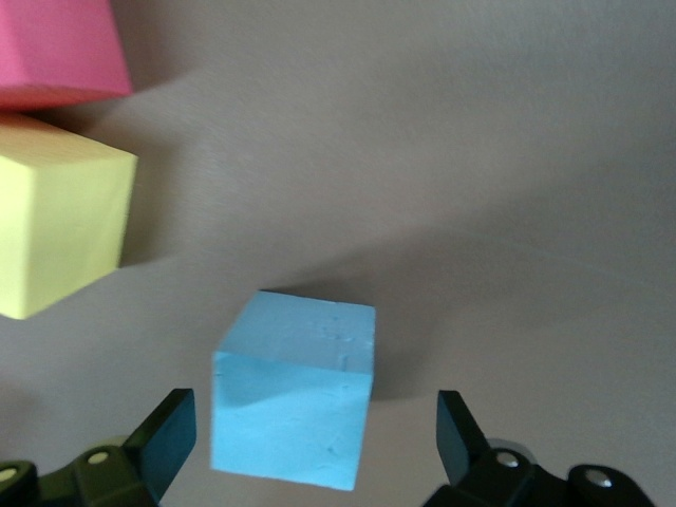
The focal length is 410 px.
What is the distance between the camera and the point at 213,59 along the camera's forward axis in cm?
17.7

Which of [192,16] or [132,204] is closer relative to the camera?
[192,16]

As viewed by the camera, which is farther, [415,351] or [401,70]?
[415,351]

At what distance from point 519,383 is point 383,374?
0.071m

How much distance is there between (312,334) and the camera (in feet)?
0.566

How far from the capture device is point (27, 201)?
14.0 cm

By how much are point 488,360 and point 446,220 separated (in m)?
0.079

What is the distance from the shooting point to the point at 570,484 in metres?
0.096

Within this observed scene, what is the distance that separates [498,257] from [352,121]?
0.093m

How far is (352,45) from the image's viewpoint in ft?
0.560

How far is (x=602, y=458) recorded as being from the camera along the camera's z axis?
225mm

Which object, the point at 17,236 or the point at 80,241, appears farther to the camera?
the point at 80,241

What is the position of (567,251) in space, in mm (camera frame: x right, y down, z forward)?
(106, -3, 190)

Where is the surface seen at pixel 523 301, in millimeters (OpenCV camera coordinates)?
(89, 21, 200)

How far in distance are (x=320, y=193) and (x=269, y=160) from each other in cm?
2.8

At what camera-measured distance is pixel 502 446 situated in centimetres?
22.5

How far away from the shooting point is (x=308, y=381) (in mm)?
151
